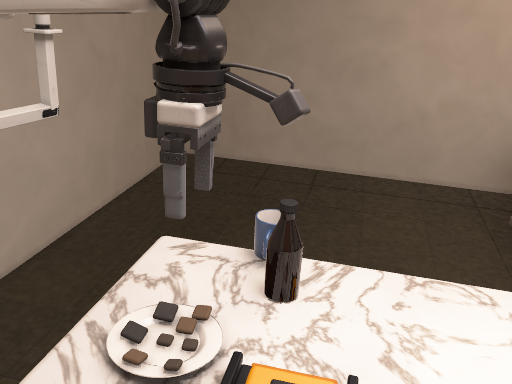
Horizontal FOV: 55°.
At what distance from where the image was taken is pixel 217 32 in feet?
1.382

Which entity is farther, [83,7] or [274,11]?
[274,11]

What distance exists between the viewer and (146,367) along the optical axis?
0.703m

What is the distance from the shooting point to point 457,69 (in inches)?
160.06

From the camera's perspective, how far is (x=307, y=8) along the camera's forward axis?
417.3 cm

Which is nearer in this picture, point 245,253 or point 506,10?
point 245,253

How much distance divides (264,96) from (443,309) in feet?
2.208

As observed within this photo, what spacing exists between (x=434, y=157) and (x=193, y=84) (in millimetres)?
4279

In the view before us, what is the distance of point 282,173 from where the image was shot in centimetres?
448.0

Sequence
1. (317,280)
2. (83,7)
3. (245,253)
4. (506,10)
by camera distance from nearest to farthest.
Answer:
1. (83,7)
2. (317,280)
3. (245,253)
4. (506,10)

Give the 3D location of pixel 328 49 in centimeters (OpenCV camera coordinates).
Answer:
(63.2, -124.3, 424.8)

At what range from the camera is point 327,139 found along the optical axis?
4.521 metres

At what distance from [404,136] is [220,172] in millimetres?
1679

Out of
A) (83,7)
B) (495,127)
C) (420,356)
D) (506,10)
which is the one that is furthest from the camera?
(495,127)

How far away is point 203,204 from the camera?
12.116 feet

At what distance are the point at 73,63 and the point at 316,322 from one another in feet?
8.647

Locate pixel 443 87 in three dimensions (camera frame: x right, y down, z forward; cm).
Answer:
(159.3, -88.8, 413.8)

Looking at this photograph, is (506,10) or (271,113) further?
(271,113)

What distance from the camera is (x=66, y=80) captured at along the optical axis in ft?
9.565

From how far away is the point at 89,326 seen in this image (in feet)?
2.640

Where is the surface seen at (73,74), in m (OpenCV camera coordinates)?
(-1.115, -0.718, 2.976)

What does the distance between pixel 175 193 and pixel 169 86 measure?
93 mm

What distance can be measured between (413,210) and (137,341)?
11.096ft
